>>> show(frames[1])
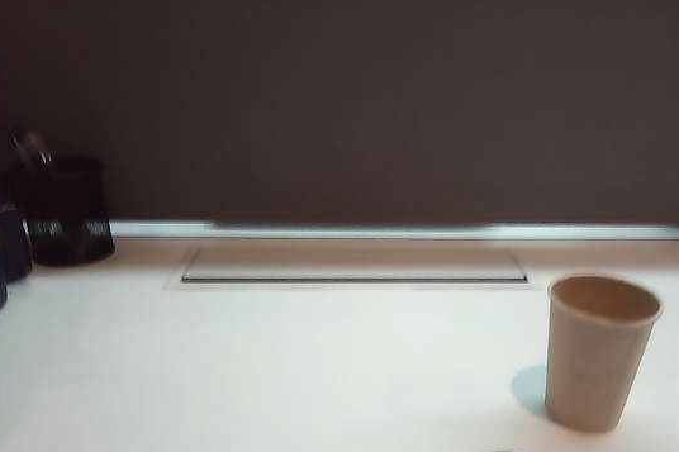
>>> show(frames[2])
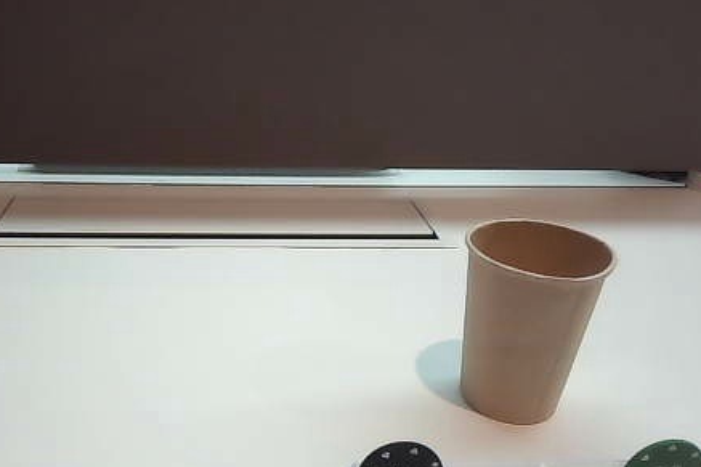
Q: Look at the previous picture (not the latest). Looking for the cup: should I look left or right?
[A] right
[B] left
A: A
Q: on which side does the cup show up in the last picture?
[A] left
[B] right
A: B
